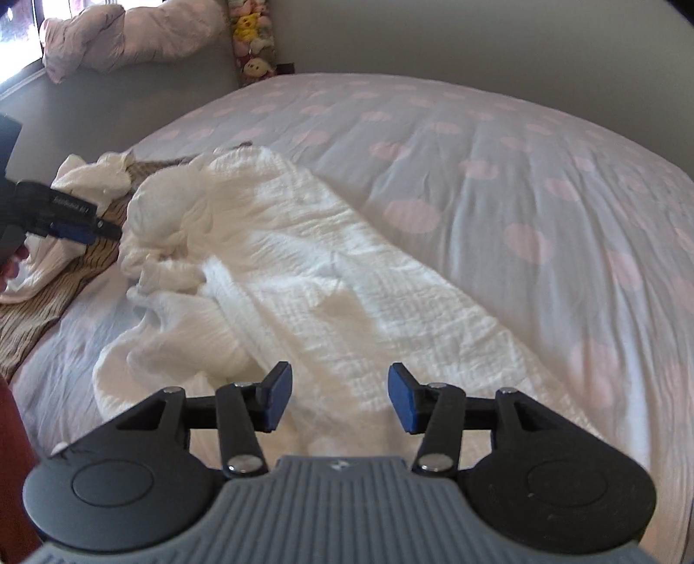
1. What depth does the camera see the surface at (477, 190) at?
426 millimeters.
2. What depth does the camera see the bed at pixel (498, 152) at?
521 millimeters.
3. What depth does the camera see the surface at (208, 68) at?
1552 millimeters.
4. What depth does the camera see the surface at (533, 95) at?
1333 millimeters.
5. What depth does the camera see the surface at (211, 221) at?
350 millimeters.
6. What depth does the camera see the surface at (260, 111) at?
732 millimeters.
